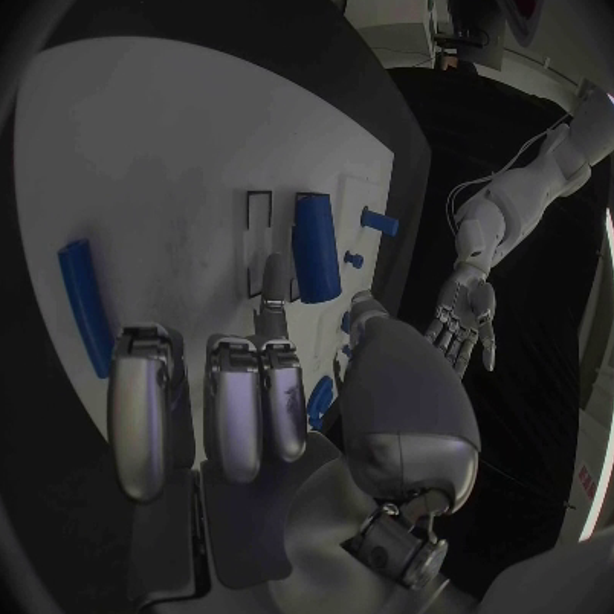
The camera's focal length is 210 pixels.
1. Find the real distance, not the image one, between the point at 439,110 and the cylinder at 315,246.
131.5 centimeters
2. From the camera, how far is the cylinder at 315,246?
14.0 centimeters
3. So how much further back is the point at 303,342 than the point at 165,248, then?
14.0 centimeters
4. what is distance between the point at 155,174 and the point at 303,342
19.0 centimeters
5. Checking: how far is the point at 155,174 from my camera right now?
7.5 centimeters
6. Let me check the distance from the point at 165,248 to the point at 313,336.
18.3 centimeters
7. Tell me the distance between the point at 332,122 and the point at 452,295.
29.4 centimeters
